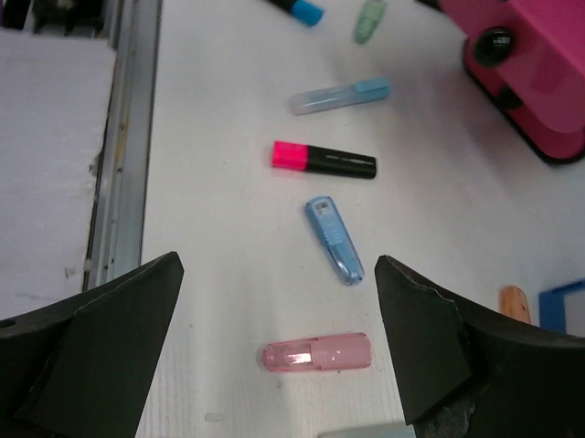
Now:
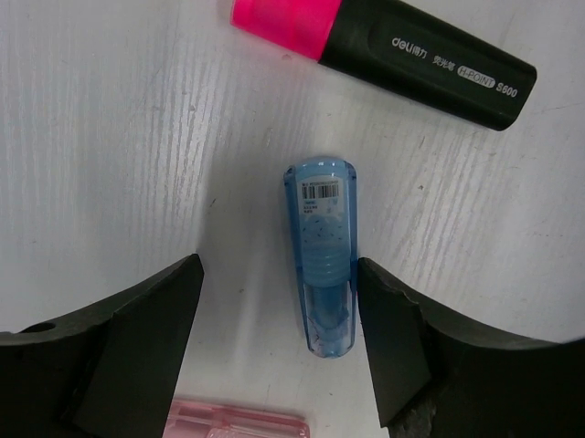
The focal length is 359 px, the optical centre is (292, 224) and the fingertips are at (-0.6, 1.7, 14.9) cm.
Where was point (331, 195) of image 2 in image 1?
[326, 206]
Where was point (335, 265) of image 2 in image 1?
[339, 234]
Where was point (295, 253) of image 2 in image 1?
[319, 237]
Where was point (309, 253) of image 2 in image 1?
[327, 231]
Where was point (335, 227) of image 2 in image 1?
[332, 218]
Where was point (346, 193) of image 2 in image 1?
[331, 205]
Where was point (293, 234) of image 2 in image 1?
[316, 226]
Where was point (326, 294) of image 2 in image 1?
[340, 246]
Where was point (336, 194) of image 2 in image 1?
[328, 206]
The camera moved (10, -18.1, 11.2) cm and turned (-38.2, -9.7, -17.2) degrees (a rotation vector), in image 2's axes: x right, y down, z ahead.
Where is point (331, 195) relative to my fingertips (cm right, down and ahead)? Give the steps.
In image 1: (326, 206)
Lens distortion: small
With the camera's turn undone = (326, 206) rotated by (38.2, 9.7, 17.2) degrees = (462, -62)
Parallax in y = -62 − 195 = -257 px
Pixels from centre = -62 − 224 = -286 px
Depth = (focal length × move down − pixels from centre × move ahead) / parallax = (359 × (-18.1) − (-286) × 11.2) / (-257) = (-6497.9 − (-3203.2)) / (-257) = -3294.7 / (-257) = 12.8 cm
Right of the camera = (x − centre x) × depth / focal length = (331 − 292) × 12.8 / 359 = 1.4 cm
Down from the camera = (y − centre y) × depth / focal length = (195 − 224) × 12.8 / 359 = -1.0 cm
From the fingertips = (right, down, depth) − fingertips = (1.4, -1.0, 12.8) − (-0.6, 1.7, 14.9) = (2.0, -2.7, -2.1) cm
Between the fingers? no
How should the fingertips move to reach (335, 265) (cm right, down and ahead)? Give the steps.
In image 1: (339, 234)
Lens distortion: small
With the camera's turn undone = (339, 234) rotated by (38.2, 9.7, 17.2) degrees = (460, -13)
Parallax in y = -13 − 265 = -278 px
Pixels from centre = -13 − 224 = -237 px
Depth = (focal length × move down − pixels from centre × move ahead) / parallax = (359 × (-18.1) − (-237) × 11.2) / (-278) = (-6497.9 − (-2654.4)) / (-278) = -3843.5 / (-278) = 13.8 cm
Right of the camera = (x − centre x) × depth / focal length = (335 − 292) × 13.8 / 359 = 1.7 cm
Down from the camera = (y − centre y) × depth / focal length = (265 − 224) × 13.8 / 359 = 1.6 cm
From the fingertips = (right, down, depth) − fingertips = (1.7, 1.6, 13.8) − (-0.6, 1.7, 14.9) = (2.3, -0.1, -1.1) cm
Between the fingers? maybe
